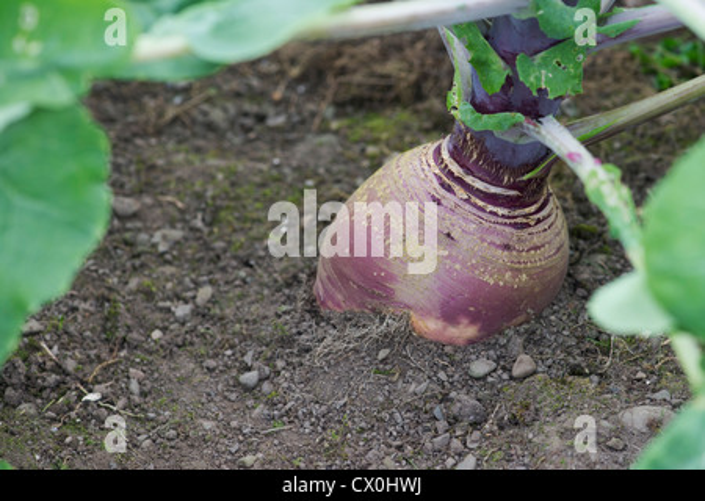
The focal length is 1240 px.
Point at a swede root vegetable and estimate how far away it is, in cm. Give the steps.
Pixel: (472, 213)
Edges: (419, 332), (538, 25)
Apparent size = √((538 − 419)² + (332 − 25)²) = 329 px
Physical size ≈ 16.0 cm
Distance from the camera = focal length × physical size ÷ apparent size = 1240 × 16.0 ÷ 329 = 60.3 cm
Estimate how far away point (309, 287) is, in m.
0.686
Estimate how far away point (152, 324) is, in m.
0.676
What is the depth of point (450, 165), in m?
0.608
